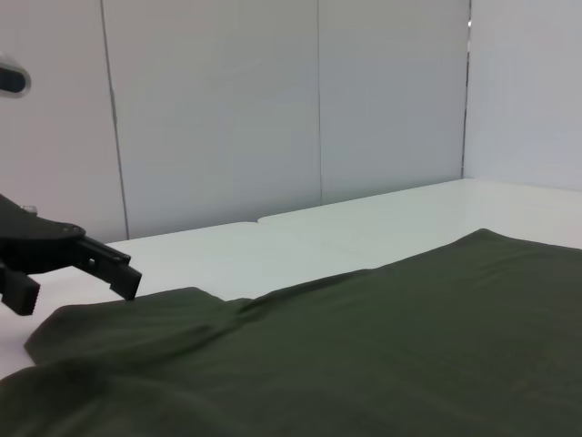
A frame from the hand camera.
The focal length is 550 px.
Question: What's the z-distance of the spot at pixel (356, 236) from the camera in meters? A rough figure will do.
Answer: 0.84 m or so.

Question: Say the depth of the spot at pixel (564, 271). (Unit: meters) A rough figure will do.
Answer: 0.63 m or so.

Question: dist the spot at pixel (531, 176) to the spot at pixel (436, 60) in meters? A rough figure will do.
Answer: Just about 0.32 m.

